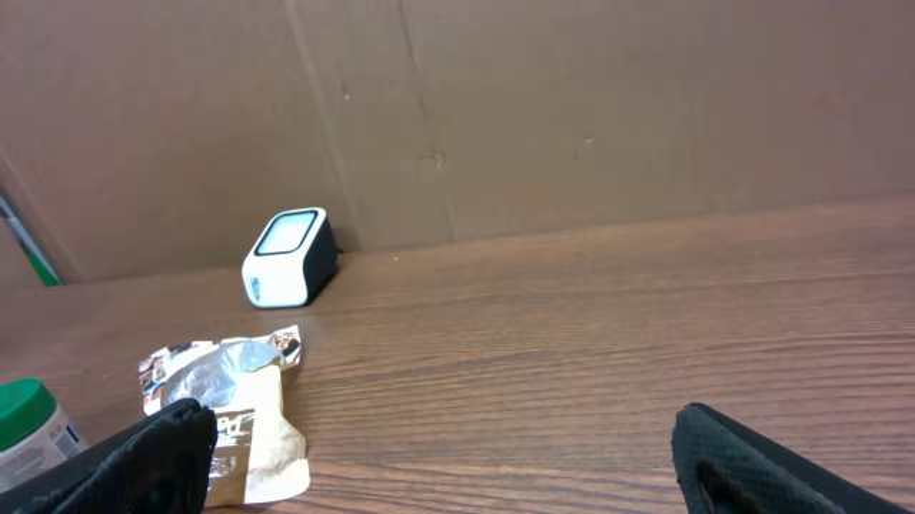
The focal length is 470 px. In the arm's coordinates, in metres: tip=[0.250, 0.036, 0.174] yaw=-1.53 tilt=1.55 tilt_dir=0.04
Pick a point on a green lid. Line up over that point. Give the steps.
Green lid: pixel (26, 400)
Going straight down, the gripper lands: below the picture
Gap right in the picture ≈ -0.350 m
Gap up in the picture ≈ 0.191 m
Picture right, in the arm's axes = (cos(yaw), sin(yaw)) = (cos(-1.53), sin(-1.53)) = (0.041, -0.999)
Picture up, in the arm's axes = (-sin(yaw), cos(yaw)) = (0.999, 0.041)
Move = gap right · picture right + gap up · picture up = -0.350 · (0.041, -0.999) + 0.191 · (0.999, 0.041) = (0.176, 0.357) m
New position = tip + move = (0.250, 0.036) + (0.176, 0.357) = (0.426, 0.393) m
Distance to move = √(0.176² + 0.357²) = 0.398 m
Already lined up (within 0.02 m)? 0.398 ≥ 0.02, so no
